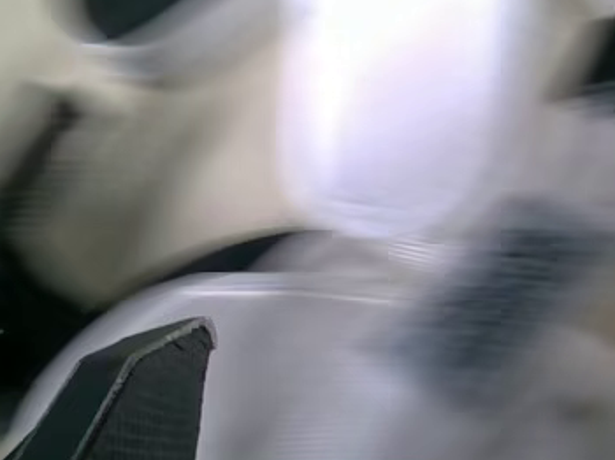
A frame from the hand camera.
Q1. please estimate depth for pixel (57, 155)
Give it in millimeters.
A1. Around 204 mm.

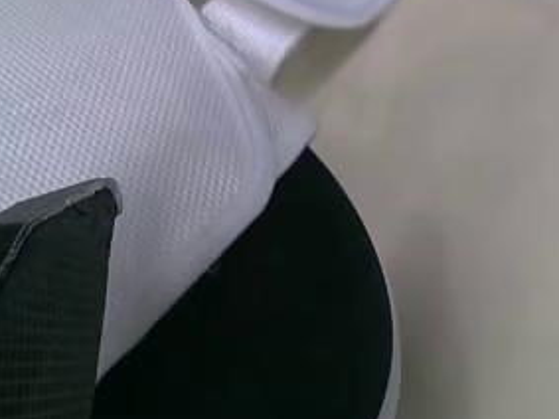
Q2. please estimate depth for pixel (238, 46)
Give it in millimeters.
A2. Around 177 mm.

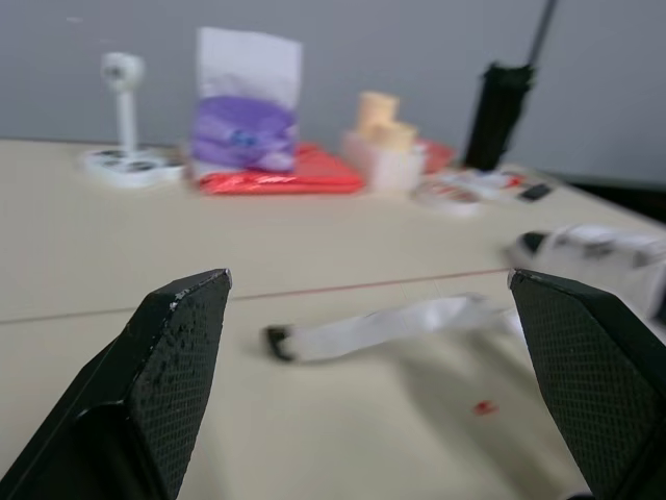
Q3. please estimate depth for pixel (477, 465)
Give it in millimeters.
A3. Around 191 mm.

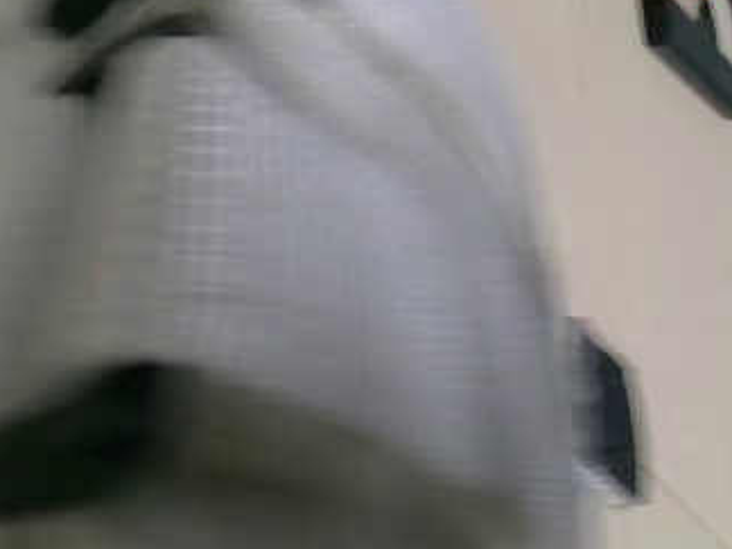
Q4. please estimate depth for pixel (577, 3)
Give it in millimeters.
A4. Around 294 mm.

